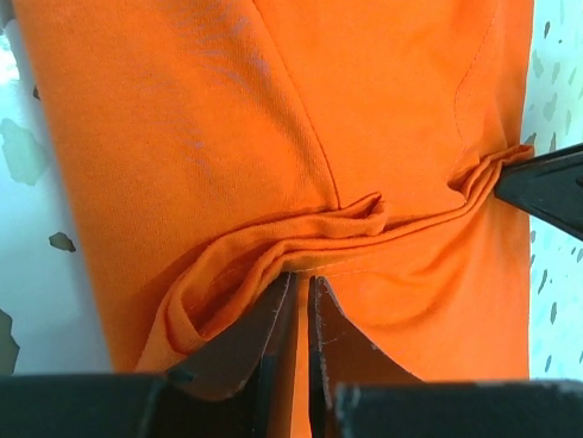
pixel (x=208, y=54) distance from lens - 4.5 in.
direct distance pixel (x=306, y=95)–pixel (x=208, y=54) - 1.3 in.
distance from camera to pixel (x=268, y=304) - 4.5 in.
pixel (x=305, y=138) to pixel (x=57, y=49) straight line - 2.5 in.
pixel (x=57, y=49) depth estimate - 3.8 in.
additional distance pixel (x=389, y=41) beyond pixel (x=306, y=95) - 1.0 in.
farther target (pixel (x=374, y=375), pixel (x=305, y=138)) - Pixel (x=305, y=138).
direct distance pixel (x=374, y=375)–pixel (x=268, y=304) - 1.8 in.
